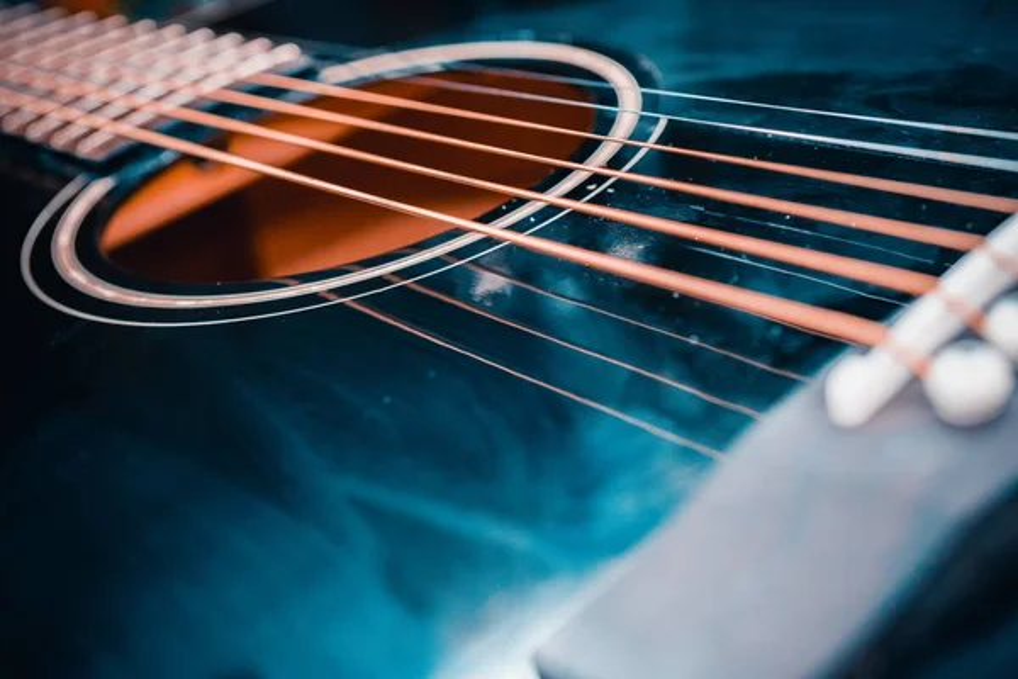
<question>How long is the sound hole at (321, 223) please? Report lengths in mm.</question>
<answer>approximately 98mm</answer>
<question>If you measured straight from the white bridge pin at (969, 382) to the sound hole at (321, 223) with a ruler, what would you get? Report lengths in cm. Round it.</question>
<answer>approximately 16cm</answer>
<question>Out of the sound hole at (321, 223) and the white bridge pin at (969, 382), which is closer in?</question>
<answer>the white bridge pin</answer>
